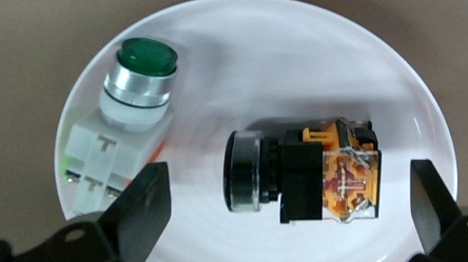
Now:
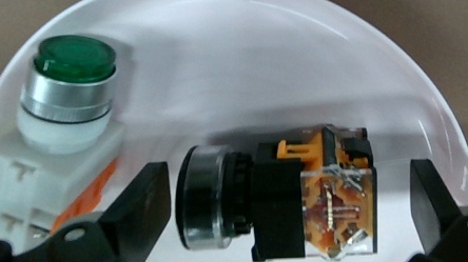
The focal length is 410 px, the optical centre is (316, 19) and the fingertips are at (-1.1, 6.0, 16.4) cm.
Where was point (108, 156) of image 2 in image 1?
[162, 136]
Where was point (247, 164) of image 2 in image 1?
[278, 146]
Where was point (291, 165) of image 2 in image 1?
[314, 147]
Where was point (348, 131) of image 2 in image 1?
[357, 123]
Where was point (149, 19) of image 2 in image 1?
[204, 28]
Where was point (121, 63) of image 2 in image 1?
[180, 62]
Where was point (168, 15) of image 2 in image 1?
[219, 25]
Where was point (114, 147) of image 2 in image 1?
[165, 130]
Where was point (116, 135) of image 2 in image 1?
[168, 120]
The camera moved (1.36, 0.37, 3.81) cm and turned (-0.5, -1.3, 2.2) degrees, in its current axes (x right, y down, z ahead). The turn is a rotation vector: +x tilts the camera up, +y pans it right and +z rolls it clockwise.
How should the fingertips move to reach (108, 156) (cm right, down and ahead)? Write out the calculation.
In image 1: (162, 136)
Lens distortion: small
Corrected for the turn = (162, 136) rotated by (0.5, 1.3, -2.2) degrees = (177, 137)
Shift in x = 177 - 108 = 69 px
Pixels from centre = 177 - 316 = -139 px
Depth = (focal length * move right - pixels from centre * move ahead) / shift = (410 * 1.36 - (-139) * 3.81) / 69 = (557.6 - (-529.59)) / 69 = 1087.19 / 69 = 15.8 cm
Right of the camera = (x - centre x) * depth / focal length = (108 - 316) * 15.8 / 410 = -8.0 cm
Down from the camera = (y - centre y) * depth / focal length = (156 - 19) * 15.8 / 410 = 5.3 cm
Offset = (right, down, depth) - fingertips = (-8.0, 5.3, 15.8) - (-1.1, 6.0, 16.4) = (-6.9, -0.7, -0.6) cm
Between the fingers? no
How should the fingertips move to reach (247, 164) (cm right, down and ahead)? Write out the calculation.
In image 1: (278, 146)
Lens distortion: small
Corrected for the turn = (278, 146) rotated by (0.5, 1.3, -2.2) degrees = (292, 143)
Shift in x = 292 - 247 = 45 px
Pixels from centre = 292 - 316 = -24 px
Depth = (focal length * move right - pixels from centre * move ahead) / shift = (410 * 1.36 - (-24) * 3.81) / 45 = (557.6 - (-91.44)) / 45 = 649.04 / 45 = 14.4 cm
Right of the camera = (x - centre x) * depth / focal length = (247 - 316) * 14.4 / 410 = -2.4 cm
Down from the camera = (y - centre y) * depth / focal length = (164 - 19) * 14.4 / 410 = 5.1 cm
Offset = (right, down, depth) - fingertips = (-2.4, 5.1, 14.4) - (-1.1, 6.0, 16.4) = (-1.3, -0.9, -2.0) cm
Between the fingers? maybe
